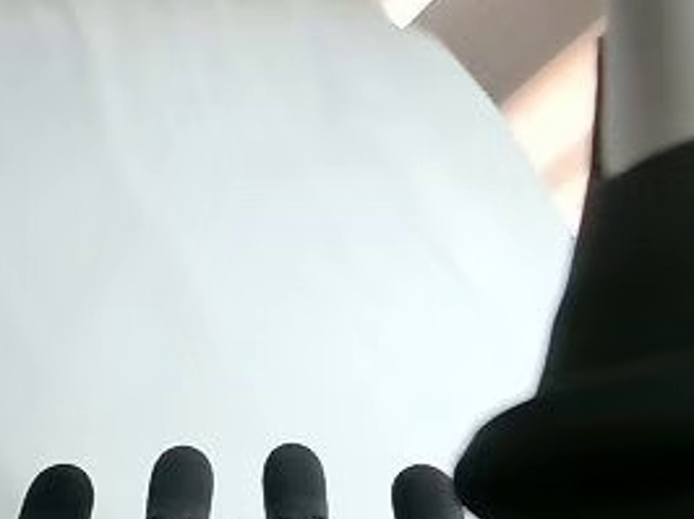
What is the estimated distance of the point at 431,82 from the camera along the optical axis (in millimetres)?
872

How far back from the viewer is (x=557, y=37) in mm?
2994

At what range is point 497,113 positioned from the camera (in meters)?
0.917

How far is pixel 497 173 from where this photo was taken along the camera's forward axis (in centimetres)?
83.8

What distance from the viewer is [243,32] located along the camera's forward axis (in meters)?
0.671

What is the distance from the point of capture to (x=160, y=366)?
350mm

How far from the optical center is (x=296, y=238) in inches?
19.63

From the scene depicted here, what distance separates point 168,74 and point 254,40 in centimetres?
16.5

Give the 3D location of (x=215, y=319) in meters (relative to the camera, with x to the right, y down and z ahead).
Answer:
(-0.066, 0.031, 0.393)

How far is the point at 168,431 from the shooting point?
33.1 centimetres

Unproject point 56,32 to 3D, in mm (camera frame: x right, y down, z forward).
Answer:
(-180, -141, 473)

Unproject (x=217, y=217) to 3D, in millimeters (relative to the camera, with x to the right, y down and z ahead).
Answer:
(-74, -23, 451)

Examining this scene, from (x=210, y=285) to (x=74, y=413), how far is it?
0.115 meters

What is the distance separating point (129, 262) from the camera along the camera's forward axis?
1.243 ft
